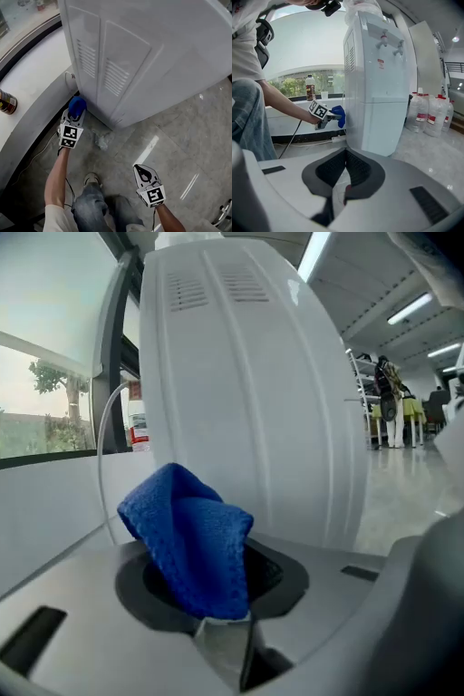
What's the depth of the dispenser at <247, 385> in this frame (cm)? Reply in plain English.
The distance from the camera to the dispenser at <247, 385> is 12.3 cm.
which one closer to camera, the point at <123, 349> or the point at <239, 412>? Reply in plain English.
In this photo, of the point at <123, 349> and the point at <239, 412>, the one closer to the camera is the point at <239, 412>.
Which is closer to the camera if you compare the point at <240, 414> and the point at <119, 399>? Reply in plain English.
From the camera's viewpoint, the closer of the point at <240, 414> and the point at <119, 399> is the point at <240, 414>.
How far into the scene is the point at <235, 384>, counting from the camera (cm)? Reply in plain English.
The camera's distance to the point at <235, 384> comes out to 12.3 cm.
How much distance separates the camera from the point at <197, 356> (cm)? Reply in plain English.
The depth of the point at <197, 356> is 11.8 cm.
For the log: distance between the dispenser at <247, 385> and the point at <240, 414> (cm)? Reply in plain English.
The Euclidean distance from the dispenser at <247, 385> to the point at <240, 414> measures 3.0 cm.
Checking: how far is the point at <219, 387> from my camera right now (cm)? Reply in plain English.
The camera's distance to the point at <219, 387> comes out to 12.3 cm.
How far does the point at <239, 412> sit from the point at <123, 349> (cm)? Reply in plain English.
The segment joining the point at <123, 349> and the point at <239, 412> has a length of 93.0 cm.
